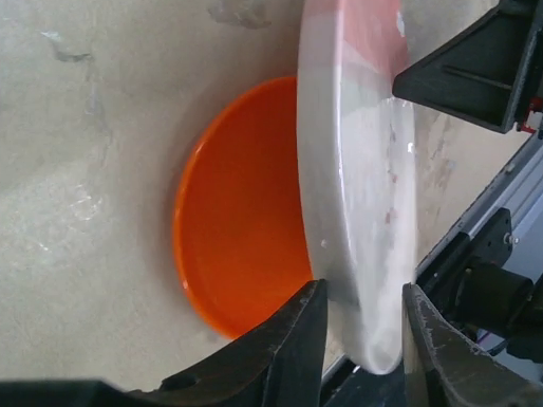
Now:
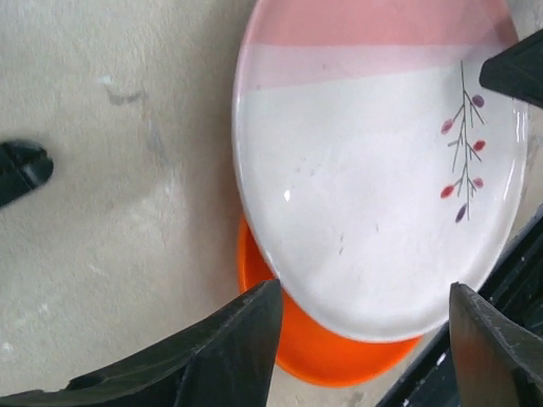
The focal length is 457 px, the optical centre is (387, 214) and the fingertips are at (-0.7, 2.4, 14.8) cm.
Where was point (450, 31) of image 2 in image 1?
[371, 58]
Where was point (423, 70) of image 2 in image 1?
[348, 82]
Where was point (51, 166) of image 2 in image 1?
out of view
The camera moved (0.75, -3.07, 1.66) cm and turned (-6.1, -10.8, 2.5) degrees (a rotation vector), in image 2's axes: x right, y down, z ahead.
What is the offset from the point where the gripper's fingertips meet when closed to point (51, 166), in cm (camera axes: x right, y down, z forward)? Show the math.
In image 1: out of view, so can't triangulate
Estimated depth ≈ 15.1 cm
Right of the camera ≈ -11.3 cm
Down from the camera ≈ -1.6 cm
From the fingertips = (right, down, depth) - fingertips = (-11.3, -1.6, 15.1) - (-0.7, 2.4, 14.8) = (-10.6, -4.0, 0.3) cm
If I closed now, would that point be between the fingertips? no
